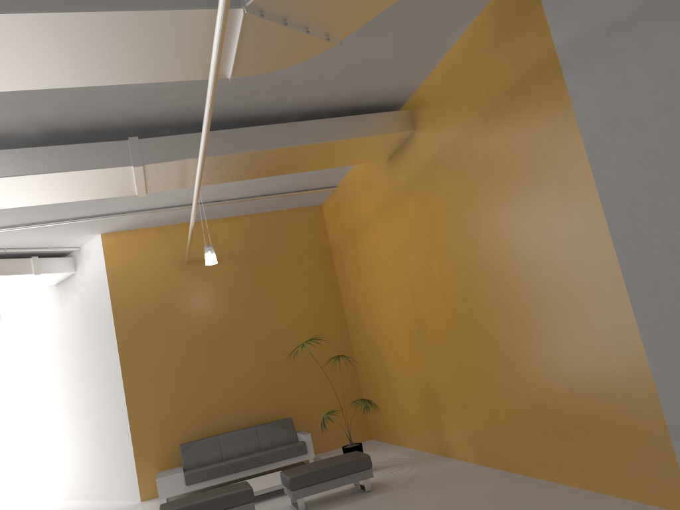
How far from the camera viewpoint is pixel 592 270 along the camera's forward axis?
4748 millimetres

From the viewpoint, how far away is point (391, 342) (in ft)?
29.9

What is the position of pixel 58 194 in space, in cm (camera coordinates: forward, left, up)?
(661, 316, 68)

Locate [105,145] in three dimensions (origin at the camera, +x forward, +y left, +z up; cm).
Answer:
(620, 247, 115)

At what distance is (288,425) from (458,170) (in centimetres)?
562

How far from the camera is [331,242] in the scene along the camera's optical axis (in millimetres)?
11207

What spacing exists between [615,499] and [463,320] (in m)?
2.50

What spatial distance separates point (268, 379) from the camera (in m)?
10.5

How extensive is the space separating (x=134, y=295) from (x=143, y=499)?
3338 mm

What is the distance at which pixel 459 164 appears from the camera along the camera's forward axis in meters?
6.42

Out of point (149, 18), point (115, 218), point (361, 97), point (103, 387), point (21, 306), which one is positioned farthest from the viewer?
point (21, 306)

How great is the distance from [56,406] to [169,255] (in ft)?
13.5

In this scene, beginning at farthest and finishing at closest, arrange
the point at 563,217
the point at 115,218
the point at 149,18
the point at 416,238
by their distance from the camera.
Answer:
the point at 115,218 → the point at 416,238 → the point at 563,217 → the point at 149,18

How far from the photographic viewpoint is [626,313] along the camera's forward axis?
4.48 meters

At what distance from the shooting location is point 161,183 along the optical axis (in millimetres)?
6965

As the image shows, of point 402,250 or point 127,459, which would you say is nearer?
point 402,250

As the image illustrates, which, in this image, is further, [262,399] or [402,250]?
[262,399]

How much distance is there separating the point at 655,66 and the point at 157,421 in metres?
8.72

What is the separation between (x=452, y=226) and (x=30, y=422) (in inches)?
417

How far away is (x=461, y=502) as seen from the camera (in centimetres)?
570

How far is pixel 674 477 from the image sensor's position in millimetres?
4286

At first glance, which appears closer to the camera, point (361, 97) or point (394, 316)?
point (361, 97)

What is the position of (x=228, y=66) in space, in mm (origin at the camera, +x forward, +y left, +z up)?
(4855, 923, 1552)
